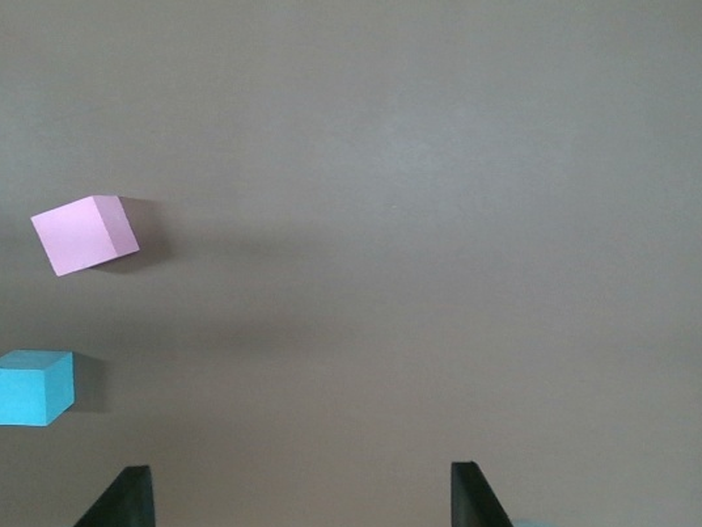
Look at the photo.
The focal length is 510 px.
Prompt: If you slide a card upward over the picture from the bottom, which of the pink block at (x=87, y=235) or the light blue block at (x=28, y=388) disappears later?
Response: The pink block

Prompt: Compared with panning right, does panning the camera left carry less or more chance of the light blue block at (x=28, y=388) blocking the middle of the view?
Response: More

